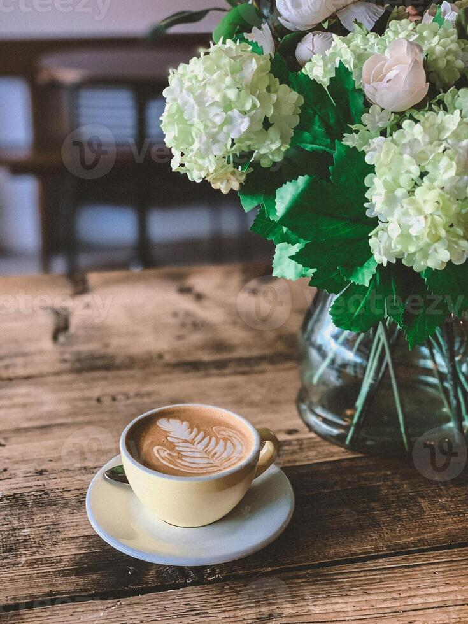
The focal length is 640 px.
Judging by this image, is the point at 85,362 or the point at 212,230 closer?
the point at 85,362

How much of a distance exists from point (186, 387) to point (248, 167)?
14.4 inches

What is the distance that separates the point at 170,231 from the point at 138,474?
322 cm

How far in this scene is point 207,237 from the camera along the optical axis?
3.71 meters

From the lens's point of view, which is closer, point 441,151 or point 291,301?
point 441,151

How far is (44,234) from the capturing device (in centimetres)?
357

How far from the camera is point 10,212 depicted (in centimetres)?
358

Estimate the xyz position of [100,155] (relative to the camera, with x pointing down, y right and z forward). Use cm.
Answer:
(-77, -66, 312)

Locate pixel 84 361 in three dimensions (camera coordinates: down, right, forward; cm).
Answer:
(7, -22, 92)

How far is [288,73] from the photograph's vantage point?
0.55 metres

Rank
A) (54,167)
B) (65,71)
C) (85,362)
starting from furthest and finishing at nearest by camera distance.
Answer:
1. (54,167)
2. (65,71)
3. (85,362)

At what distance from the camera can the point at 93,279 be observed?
1.20 metres

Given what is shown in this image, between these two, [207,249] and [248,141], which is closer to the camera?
[248,141]

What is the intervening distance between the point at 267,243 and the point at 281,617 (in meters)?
3.10

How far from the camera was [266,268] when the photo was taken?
1.23 m

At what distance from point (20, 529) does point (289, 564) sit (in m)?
0.25

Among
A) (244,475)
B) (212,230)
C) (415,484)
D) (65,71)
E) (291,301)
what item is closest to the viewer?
(244,475)

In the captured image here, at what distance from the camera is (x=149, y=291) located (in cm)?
115

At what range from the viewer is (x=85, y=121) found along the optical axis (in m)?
2.87

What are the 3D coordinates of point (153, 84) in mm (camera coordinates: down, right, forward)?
(-980, -348, 2734)

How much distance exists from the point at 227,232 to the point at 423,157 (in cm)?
329

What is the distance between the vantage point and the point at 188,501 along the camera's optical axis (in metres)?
0.54

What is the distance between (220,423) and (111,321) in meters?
0.47
